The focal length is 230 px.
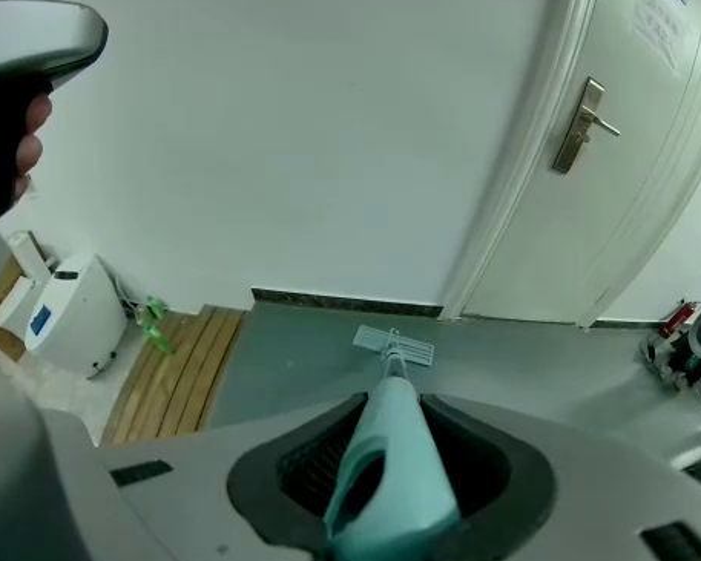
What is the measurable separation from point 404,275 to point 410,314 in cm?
29.7

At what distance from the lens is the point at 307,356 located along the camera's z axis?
1080 mm

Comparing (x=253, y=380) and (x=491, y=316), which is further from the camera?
(x=491, y=316)

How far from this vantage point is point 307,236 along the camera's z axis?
100.1 cm

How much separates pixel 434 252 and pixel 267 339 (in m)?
0.908

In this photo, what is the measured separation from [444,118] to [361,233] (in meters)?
0.538

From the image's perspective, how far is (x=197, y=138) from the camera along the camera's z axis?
739mm

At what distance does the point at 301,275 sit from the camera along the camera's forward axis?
115.9 centimetres

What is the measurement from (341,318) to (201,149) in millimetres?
997

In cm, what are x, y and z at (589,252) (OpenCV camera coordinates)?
(126.7, -15.6, 84.5)

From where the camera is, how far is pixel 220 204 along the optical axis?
92.6 centimetres

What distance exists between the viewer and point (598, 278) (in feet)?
3.081

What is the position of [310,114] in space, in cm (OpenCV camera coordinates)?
(-14.6, -53.8, 66.8)

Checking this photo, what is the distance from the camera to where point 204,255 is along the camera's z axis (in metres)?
1.129

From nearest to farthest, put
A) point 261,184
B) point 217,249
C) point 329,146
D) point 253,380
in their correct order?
point 329,146
point 261,184
point 253,380
point 217,249

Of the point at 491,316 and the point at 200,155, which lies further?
the point at 491,316

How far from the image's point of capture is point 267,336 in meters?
1.144

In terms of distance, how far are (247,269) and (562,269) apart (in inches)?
66.36

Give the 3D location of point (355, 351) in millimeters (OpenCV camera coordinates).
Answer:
(17, 347, 1107)

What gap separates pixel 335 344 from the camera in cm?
113.4

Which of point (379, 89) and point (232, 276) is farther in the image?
point (232, 276)

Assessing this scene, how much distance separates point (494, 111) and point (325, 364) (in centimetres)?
121.7

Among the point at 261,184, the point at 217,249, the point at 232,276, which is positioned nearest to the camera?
the point at 261,184
